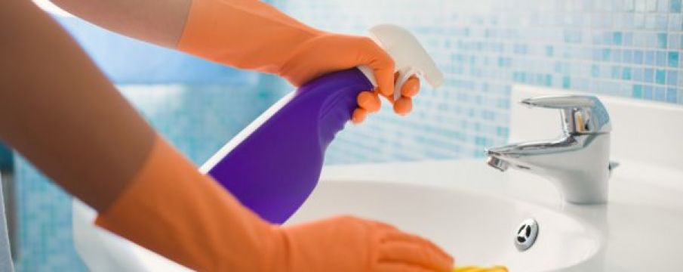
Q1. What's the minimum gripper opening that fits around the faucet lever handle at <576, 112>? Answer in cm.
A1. 4.5 centimeters

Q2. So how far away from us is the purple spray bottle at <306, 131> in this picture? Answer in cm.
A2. 141.7 centimeters

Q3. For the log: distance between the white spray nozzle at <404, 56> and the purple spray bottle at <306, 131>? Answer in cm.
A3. 17.0 centimeters

